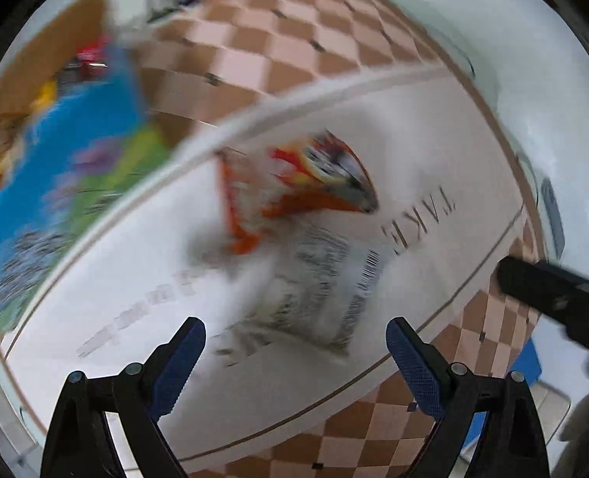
<question>Guess how far the spot at pixel (x=404, y=335) is from the lens.
(a) 2 centimetres (b) 8 centimetres (c) 4 centimetres (d) 1 centimetre</question>
<answer>(b) 8 centimetres</answer>
<question>For my depth test, please say which of the spot at pixel (x=470, y=225) and the spot at pixel (x=317, y=448) is the farther object.
(a) the spot at pixel (x=470, y=225) (b) the spot at pixel (x=317, y=448)</question>
<answer>(a) the spot at pixel (x=470, y=225)</answer>
<question>Need to know if the spot at pixel (x=416, y=65) is further from the camera than the spot at pixel (x=219, y=144).
(a) No (b) Yes</question>
<answer>(b) Yes</answer>
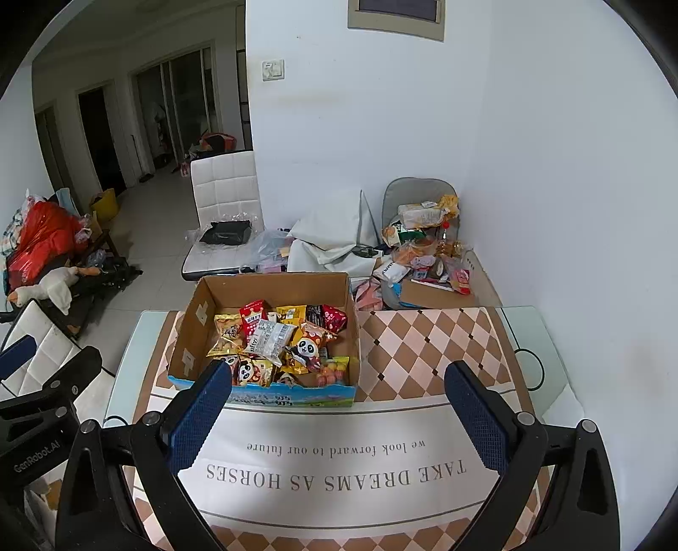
<question>Guess how far the spot at pixel (x=192, y=142) is from the lens.
(a) 322 centimetres (b) 147 centimetres</question>
<answer>(a) 322 centimetres</answer>
<question>For my depth test, please say which of the spot at pixel (x=279, y=395) and the spot at pixel (x=434, y=235) is the farther object.
(a) the spot at pixel (x=434, y=235) (b) the spot at pixel (x=279, y=395)</question>
<answer>(a) the spot at pixel (x=434, y=235)</answer>
<question>Need to know if the spot at pixel (x=509, y=223) is further from the camera than the spot at pixel (x=164, y=126).
(a) No (b) Yes</question>
<answer>(a) No</answer>
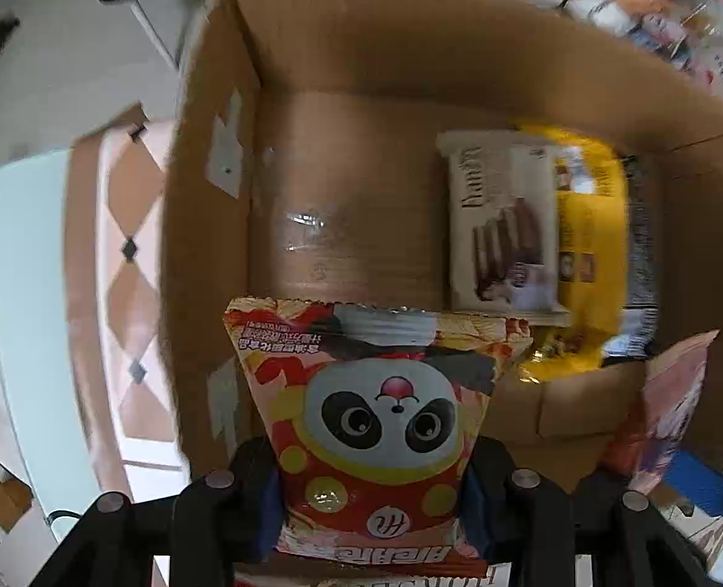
<question>Guess how far the spot at pixel (x=363, y=340) is from the lens.
(a) 4 centimetres (b) 8 centimetres</question>
<answer>(b) 8 centimetres</answer>
<question>For my depth test, please say which of the spot at pixel (x=556, y=509) and the spot at pixel (x=571, y=202) is the farther object.
(a) the spot at pixel (x=571, y=202) (b) the spot at pixel (x=556, y=509)</question>
<answer>(a) the spot at pixel (x=571, y=202)</answer>
<question>Need to know if the spot at pixel (x=220, y=255) is further from the camera than the spot at pixel (x=477, y=205).
(a) Yes (b) No</question>
<answer>(b) No</answer>
